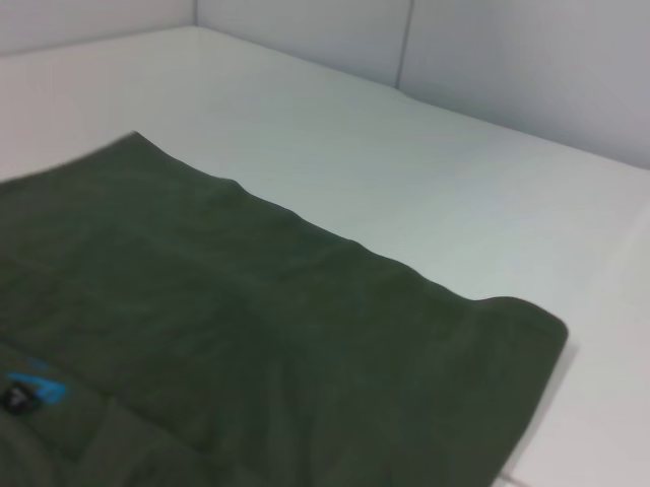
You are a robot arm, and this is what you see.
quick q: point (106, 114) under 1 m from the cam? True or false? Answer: true
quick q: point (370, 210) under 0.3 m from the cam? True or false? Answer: false
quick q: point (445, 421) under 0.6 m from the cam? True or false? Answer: true
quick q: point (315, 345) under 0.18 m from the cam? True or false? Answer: false
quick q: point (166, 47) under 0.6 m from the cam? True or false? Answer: false
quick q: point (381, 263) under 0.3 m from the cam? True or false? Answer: false
